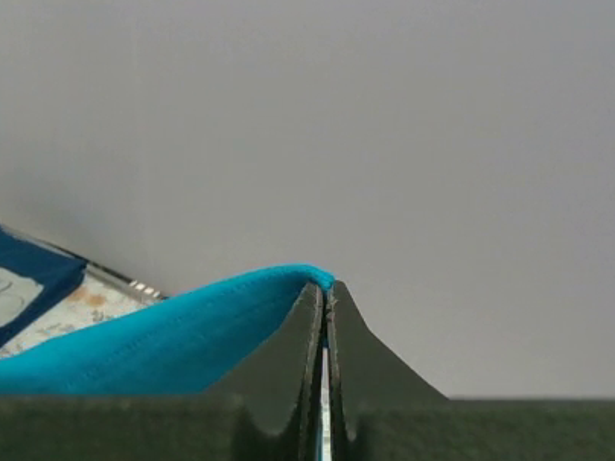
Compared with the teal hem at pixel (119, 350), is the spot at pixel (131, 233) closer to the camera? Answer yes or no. no
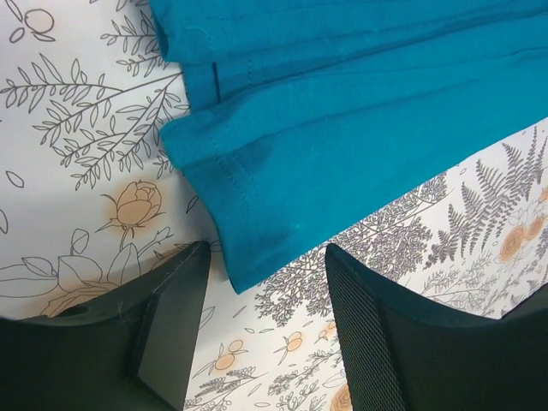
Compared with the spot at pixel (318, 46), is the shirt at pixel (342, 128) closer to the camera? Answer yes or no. no
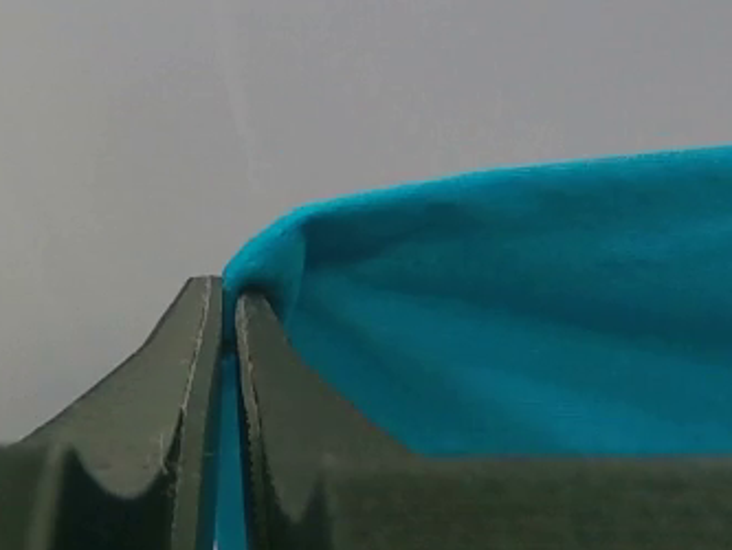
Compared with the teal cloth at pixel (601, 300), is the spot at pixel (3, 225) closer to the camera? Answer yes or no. no
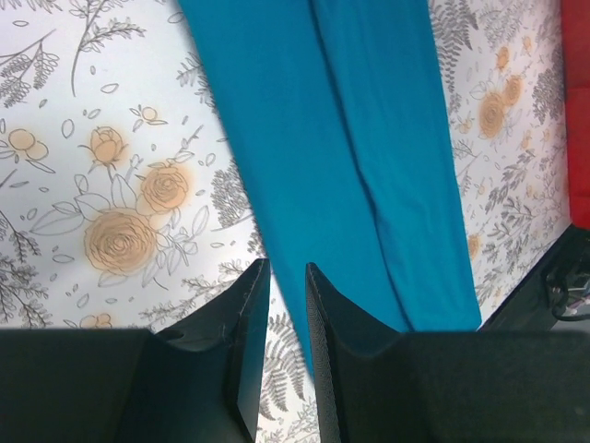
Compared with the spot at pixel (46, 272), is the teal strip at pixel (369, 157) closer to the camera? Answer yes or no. no
